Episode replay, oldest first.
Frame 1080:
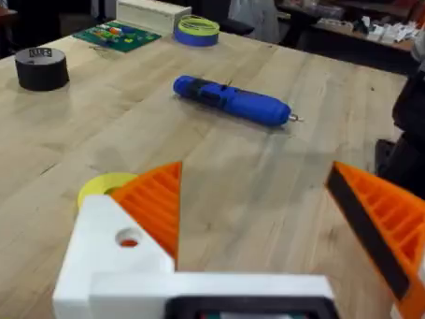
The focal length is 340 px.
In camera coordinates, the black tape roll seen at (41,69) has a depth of 563 mm.
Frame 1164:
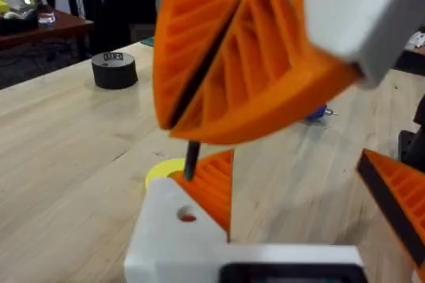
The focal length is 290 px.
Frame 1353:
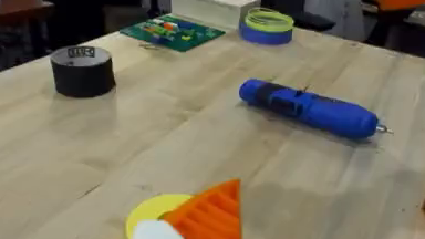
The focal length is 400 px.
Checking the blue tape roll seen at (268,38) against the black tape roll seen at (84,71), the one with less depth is the black tape roll.
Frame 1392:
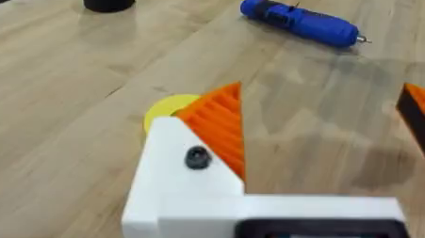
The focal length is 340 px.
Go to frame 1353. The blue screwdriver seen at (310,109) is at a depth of 558 mm.
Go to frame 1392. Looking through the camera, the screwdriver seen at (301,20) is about 559 mm away.
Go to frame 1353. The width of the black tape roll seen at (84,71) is 82 mm.
